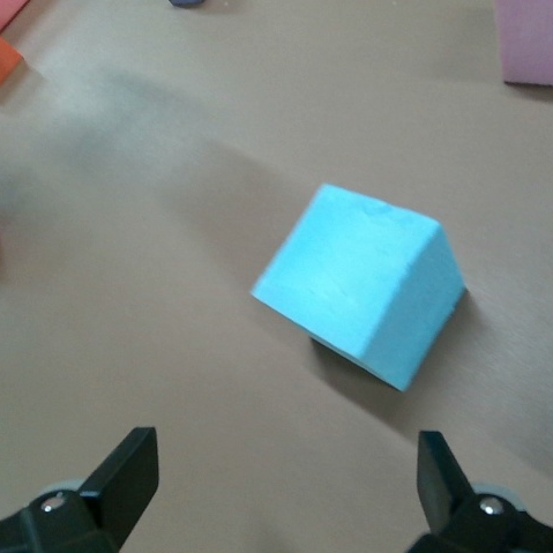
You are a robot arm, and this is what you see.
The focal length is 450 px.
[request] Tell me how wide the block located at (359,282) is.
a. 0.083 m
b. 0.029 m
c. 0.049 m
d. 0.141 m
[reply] a
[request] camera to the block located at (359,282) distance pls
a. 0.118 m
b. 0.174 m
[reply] b
